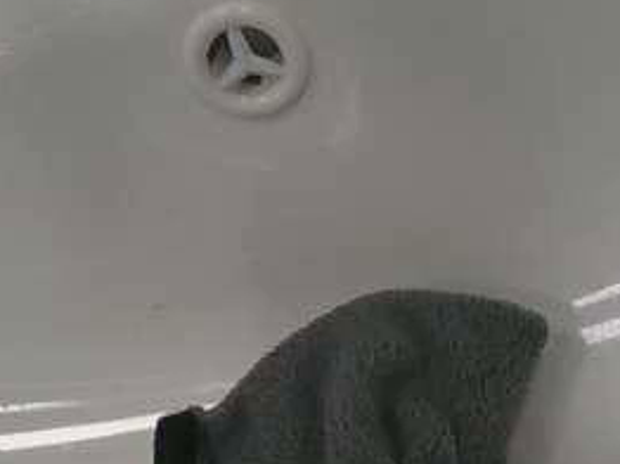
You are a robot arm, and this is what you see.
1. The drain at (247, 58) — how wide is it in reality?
2.6 centimeters.
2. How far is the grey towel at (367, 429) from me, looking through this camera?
18.5 centimeters.
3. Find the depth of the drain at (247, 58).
20.4 centimeters.
